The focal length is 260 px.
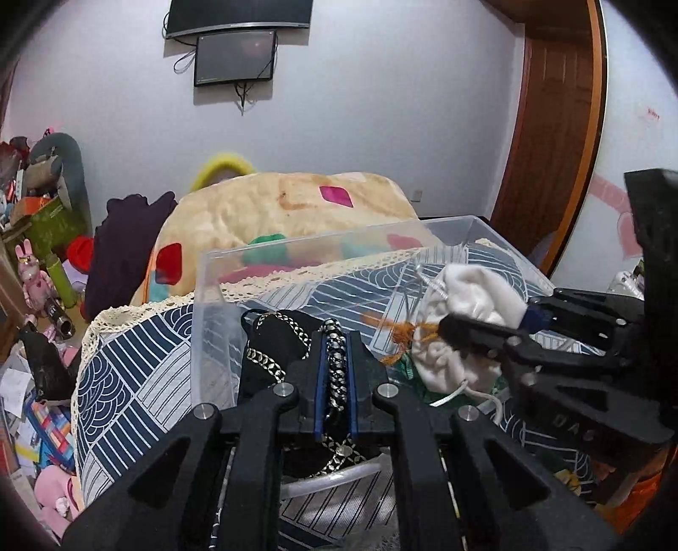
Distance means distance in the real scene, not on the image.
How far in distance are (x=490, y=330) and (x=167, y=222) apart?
641 millimetres

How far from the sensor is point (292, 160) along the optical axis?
4.367ft

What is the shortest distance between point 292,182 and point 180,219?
0.311 meters

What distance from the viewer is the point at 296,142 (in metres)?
1.272

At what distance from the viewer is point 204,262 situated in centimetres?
15.8

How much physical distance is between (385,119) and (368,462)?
1.623 meters

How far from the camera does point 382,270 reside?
270mm

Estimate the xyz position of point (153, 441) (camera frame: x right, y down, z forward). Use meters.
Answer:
(-0.135, 0.121, 0.123)

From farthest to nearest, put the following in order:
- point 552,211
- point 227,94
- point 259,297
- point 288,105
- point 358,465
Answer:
point 552,211
point 288,105
point 227,94
point 259,297
point 358,465

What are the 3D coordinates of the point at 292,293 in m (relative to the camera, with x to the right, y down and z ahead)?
(-0.044, 0.018, 0.242)

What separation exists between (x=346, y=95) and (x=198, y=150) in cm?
84.7

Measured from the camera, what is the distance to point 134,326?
193mm

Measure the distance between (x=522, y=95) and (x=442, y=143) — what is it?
0.973 m

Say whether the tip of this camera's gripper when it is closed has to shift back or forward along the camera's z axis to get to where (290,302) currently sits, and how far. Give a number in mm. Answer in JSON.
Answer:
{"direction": "forward", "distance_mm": 102}

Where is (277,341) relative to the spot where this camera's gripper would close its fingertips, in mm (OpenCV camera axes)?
(-36, 5, 18)

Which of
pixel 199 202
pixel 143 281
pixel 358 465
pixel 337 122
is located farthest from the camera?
pixel 337 122

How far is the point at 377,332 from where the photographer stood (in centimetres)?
21.2

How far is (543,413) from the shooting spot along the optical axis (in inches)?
2.20

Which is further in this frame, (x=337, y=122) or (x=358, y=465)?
(x=337, y=122)

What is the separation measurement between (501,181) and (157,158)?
2513 millimetres

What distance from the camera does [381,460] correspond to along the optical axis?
0.078m

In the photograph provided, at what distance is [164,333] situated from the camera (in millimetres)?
200

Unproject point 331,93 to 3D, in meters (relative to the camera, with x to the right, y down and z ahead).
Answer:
(-0.042, -0.969, 1.155)

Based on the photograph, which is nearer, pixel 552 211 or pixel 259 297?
pixel 259 297

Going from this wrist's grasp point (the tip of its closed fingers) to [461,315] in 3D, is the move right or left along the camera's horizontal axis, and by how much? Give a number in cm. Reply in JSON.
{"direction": "right", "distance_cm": 6.5}

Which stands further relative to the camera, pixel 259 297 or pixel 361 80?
pixel 361 80

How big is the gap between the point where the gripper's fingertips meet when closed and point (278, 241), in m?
0.092
